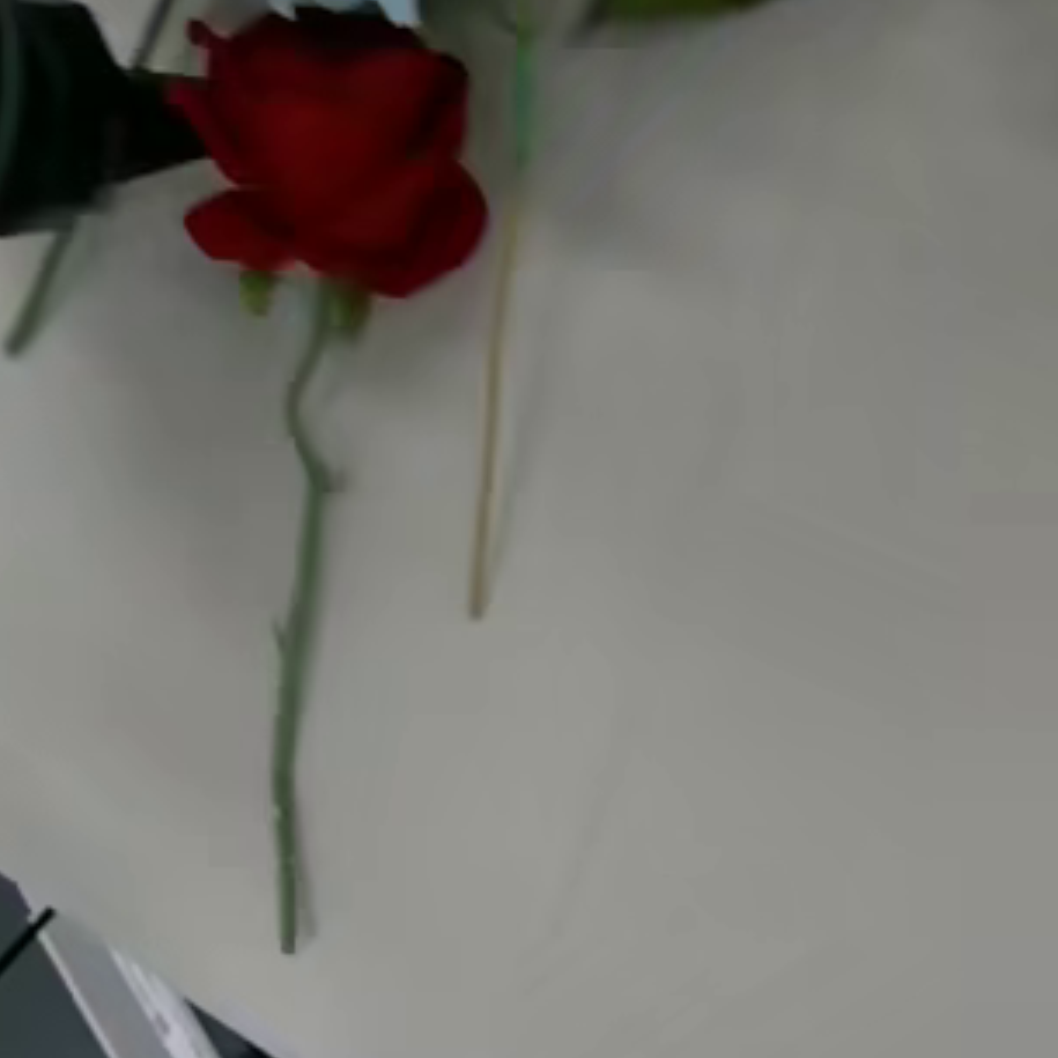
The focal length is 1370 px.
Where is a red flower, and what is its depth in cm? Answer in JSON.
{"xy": [355, 150], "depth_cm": 37.3}
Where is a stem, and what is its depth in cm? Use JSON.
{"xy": [310, 549], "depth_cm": 44.6}
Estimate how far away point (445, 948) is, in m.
0.45
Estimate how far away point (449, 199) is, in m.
0.40
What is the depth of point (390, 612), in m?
0.44
